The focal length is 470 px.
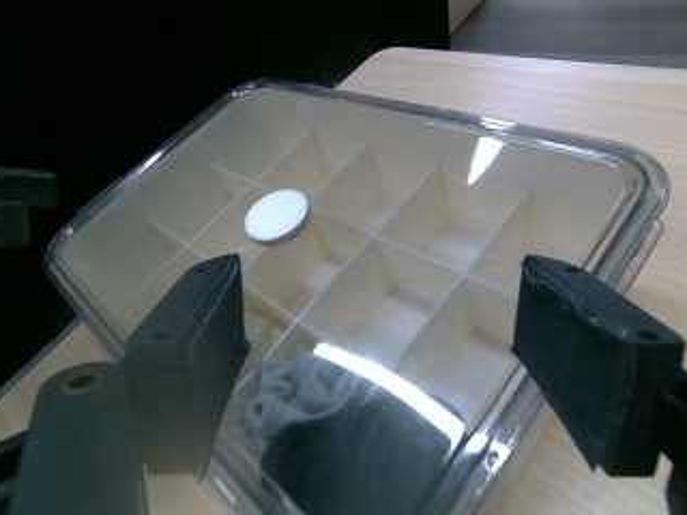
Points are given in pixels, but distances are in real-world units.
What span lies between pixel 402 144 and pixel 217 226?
0.13 metres

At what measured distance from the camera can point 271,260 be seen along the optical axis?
0.28 meters

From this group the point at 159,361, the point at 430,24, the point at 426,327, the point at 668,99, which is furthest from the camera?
the point at 430,24

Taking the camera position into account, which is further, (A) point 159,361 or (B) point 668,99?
(B) point 668,99

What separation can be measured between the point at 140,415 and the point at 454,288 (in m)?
0.17

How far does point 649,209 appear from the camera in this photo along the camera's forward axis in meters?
0.18

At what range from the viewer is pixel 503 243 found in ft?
0.79

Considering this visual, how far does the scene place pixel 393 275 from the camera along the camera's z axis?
0.903 feet

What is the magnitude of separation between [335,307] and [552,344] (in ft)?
0.56

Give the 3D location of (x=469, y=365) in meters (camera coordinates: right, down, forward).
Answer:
(0.064, 0.055, 0.239)

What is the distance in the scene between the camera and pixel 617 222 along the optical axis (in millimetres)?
179

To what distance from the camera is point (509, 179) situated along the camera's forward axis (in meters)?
0.25

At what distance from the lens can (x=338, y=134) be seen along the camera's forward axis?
1.072ft

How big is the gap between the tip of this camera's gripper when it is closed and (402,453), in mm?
68

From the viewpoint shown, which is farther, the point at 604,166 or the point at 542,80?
the point at 542,80

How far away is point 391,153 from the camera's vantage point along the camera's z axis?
0.986ft

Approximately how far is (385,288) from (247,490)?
14.7cm

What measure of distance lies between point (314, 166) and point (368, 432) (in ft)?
0.78

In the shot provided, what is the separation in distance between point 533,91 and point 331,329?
26.0 centimetres

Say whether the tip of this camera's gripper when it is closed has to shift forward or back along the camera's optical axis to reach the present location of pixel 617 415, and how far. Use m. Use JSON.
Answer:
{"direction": "back", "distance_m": 0.042}

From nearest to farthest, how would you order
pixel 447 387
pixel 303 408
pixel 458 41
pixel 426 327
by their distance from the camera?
pixel 303 408
pixel 426 327
pixel 447 387
pixel 458 41

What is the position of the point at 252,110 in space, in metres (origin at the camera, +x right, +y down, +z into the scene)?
(-0.071, -0.114, 0.360)

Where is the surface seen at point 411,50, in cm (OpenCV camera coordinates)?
(7.0, -21.4, 47.9)

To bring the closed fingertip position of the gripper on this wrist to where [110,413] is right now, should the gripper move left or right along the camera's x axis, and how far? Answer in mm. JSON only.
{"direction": "left", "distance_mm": 37}

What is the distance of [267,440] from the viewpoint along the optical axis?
17.2 centimetres

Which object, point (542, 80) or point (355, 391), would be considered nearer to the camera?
point (355, 391)

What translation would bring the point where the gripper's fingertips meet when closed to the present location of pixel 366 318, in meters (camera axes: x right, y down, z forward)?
(0.006, 0.030, 0.164)
